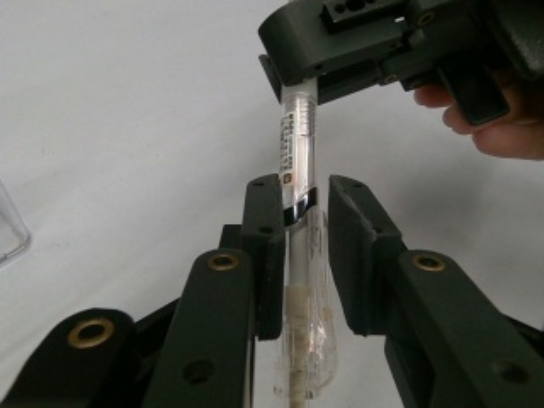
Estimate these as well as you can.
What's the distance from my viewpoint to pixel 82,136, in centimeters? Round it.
21 cm from the camera.

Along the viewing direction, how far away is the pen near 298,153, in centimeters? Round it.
I'd estimate 10 cm.

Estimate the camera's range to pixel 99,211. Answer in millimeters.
It's about 185 mm away.

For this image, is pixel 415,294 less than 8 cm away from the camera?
yep

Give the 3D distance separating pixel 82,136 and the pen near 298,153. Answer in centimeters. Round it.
Straight line: 16 cm.

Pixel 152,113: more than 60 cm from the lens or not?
nope

